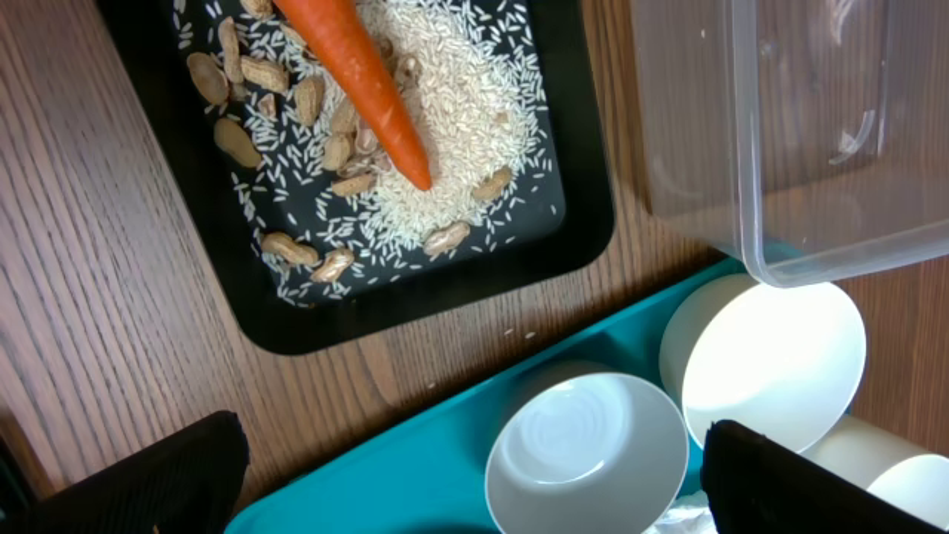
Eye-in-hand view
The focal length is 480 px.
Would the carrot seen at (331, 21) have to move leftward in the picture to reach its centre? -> No.
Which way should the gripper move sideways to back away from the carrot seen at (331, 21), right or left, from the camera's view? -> Right.
